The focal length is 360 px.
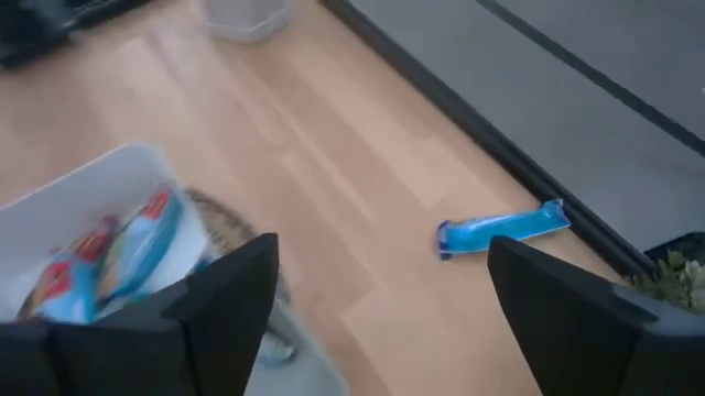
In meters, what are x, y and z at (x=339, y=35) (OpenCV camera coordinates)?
(-0.016, -0.228, 0.500)

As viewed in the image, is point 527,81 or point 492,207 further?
point 527,81

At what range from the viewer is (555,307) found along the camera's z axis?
0.251ft

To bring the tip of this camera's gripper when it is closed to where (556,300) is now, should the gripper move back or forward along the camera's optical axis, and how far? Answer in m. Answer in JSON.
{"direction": "back", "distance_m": 0.033}

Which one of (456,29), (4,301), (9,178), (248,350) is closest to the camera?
(248,350)

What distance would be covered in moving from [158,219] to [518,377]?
0.358 meters

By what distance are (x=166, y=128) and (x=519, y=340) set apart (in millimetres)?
454

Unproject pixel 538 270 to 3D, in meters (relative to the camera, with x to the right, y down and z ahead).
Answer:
(0.044, 0.017, 0.082)

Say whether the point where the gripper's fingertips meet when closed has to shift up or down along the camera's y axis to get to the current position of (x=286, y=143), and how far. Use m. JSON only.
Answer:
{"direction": "up", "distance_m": 0.081}

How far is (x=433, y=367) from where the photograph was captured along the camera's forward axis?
0.309 m

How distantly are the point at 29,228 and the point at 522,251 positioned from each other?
1.318 feet

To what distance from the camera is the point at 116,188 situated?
1.117ft

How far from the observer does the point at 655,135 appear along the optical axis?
1439 millimetres

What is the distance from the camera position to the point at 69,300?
0.274 metres

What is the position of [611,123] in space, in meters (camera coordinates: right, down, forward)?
(1.097, -0.306, 1.469)

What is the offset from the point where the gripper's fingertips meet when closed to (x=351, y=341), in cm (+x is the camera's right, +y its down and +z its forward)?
(-1.0, 11.4, 21.2)

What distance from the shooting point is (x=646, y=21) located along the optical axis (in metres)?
1.745

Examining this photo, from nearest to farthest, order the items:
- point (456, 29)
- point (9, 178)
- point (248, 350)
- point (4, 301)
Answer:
point (248, 350) < point (4, 301) < point (9, 178) < point (456, 29)

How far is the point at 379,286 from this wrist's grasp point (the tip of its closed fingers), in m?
0.244

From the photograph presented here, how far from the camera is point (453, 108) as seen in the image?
421 mm

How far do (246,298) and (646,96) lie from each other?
6.621 feet

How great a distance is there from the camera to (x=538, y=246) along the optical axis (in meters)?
0.358

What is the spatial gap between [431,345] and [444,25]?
1.806 m

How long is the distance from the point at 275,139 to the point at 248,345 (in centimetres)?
36.2

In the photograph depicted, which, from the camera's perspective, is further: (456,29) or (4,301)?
(456,29)

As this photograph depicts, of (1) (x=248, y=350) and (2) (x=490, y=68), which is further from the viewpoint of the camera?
(2) (x=490, y=68)

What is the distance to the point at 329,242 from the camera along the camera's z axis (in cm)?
36.4
